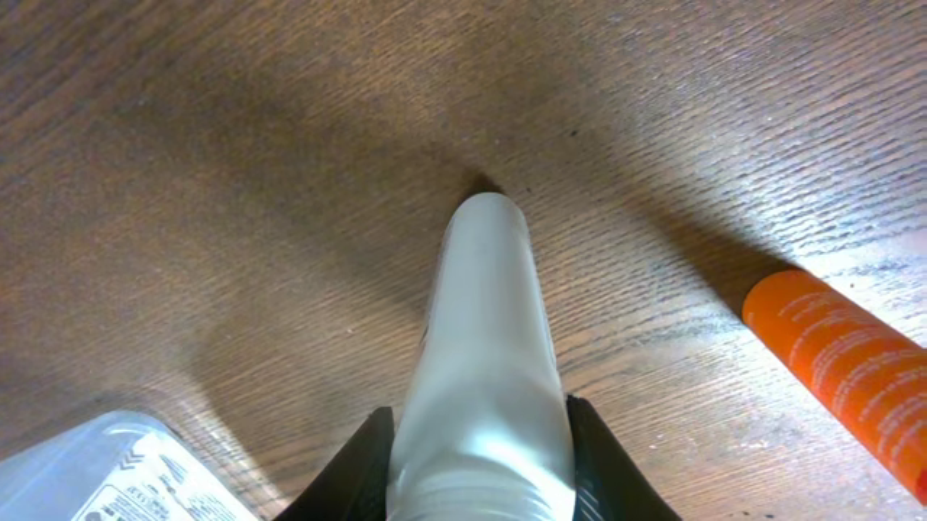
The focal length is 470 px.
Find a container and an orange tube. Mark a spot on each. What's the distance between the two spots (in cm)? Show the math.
Container: at (118, 471), depth ≈ 16.8 cm
Orange tube: at (833, 363), depth ≈ 12.7 cm
Gap across the image ≈ 23.1 cm
Depth gap = 16.8 - 12.7 = 4.1 cm
Distance = sqrt(gap across the image^2 + depth gap^2) = sqrt(23.1^2 + 4.1^2) = 23.5 cm
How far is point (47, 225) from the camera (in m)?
0.16
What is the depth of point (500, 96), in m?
0.14
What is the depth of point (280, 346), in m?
0.18
